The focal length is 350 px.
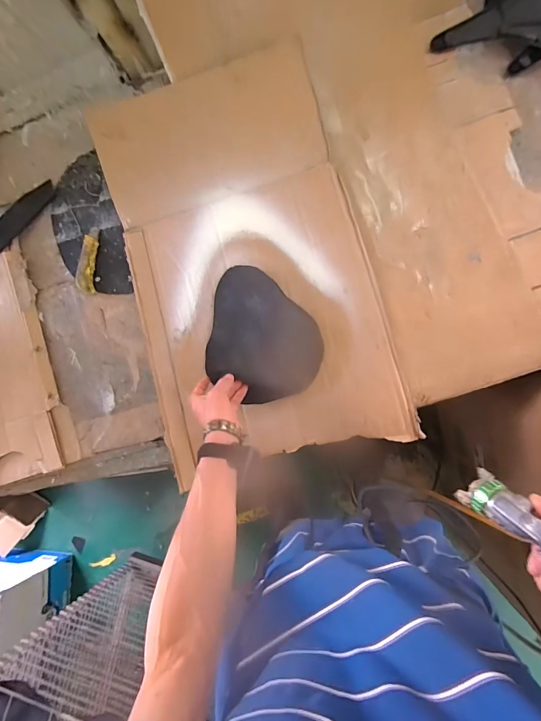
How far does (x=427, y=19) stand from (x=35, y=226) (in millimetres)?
935

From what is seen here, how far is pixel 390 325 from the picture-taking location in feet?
2.14

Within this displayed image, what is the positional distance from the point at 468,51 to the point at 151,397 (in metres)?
0.98

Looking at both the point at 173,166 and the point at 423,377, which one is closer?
the point at 423,377

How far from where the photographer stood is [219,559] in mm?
402

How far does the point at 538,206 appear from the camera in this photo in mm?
641

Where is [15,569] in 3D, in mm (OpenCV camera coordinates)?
(-1090, 896, 1485)

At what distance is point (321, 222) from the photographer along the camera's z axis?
0.69 metres

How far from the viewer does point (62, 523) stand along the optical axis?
160.5cm

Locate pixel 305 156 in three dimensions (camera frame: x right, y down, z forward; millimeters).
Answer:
(71, -413, 704)

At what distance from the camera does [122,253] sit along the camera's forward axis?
2.486 ft

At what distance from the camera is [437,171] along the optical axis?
66.6 centimetres

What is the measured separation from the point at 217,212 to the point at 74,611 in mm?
1235

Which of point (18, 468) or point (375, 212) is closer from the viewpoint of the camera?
point (375, 212)

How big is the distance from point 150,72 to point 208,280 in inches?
20.40

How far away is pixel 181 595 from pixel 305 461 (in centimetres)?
107.4

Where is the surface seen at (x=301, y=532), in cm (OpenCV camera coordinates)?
(4.7, 26.2, 52.8)

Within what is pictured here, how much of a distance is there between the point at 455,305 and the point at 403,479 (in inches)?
36.92

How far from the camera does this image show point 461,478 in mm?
1111

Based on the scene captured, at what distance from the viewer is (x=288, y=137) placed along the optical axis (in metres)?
0.71
